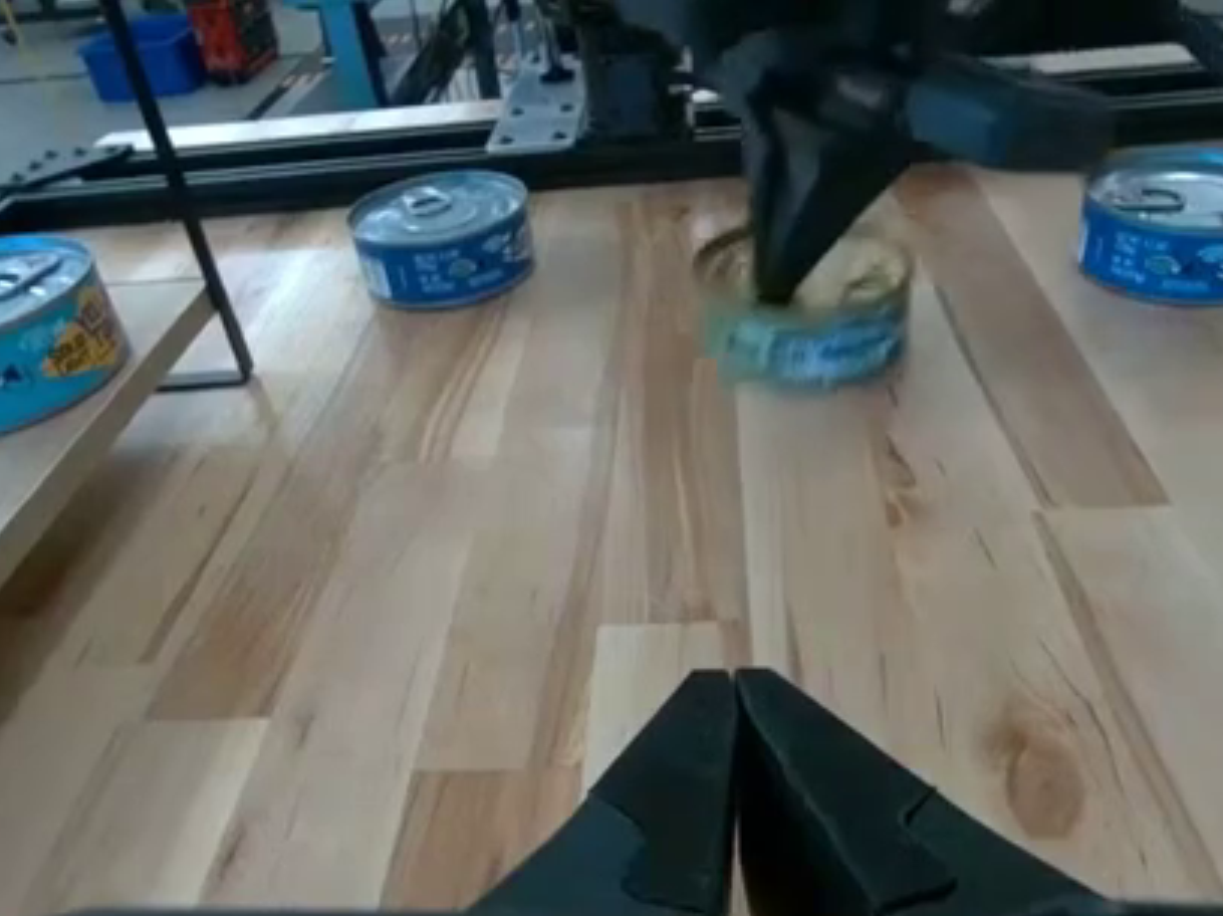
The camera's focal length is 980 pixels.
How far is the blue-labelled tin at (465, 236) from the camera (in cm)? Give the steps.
Actual size ≈ 7.7 cm
Endpoints: (358, 255), (527, 226)
Apparent size = √((527 - 358)² + (255 - 226)²) = 171 px
Distance from the camera = focal length × actual size / apparent size = 980 × 7.7 / 171 = 44.1 cm
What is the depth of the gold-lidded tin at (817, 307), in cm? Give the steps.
Actual size ≈ 7.5 cm
Endpoints: (705, 305), (903, 310)
Apparent size = √((903 - 705)² + (310 - 305)²) = 198 px
Distance from the camera = focal length × actual size / apparent size = 980 × 7.5 / 198 = 37.1 cm
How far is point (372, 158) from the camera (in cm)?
57.1
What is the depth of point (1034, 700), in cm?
24.6
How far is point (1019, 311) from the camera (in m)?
0.397
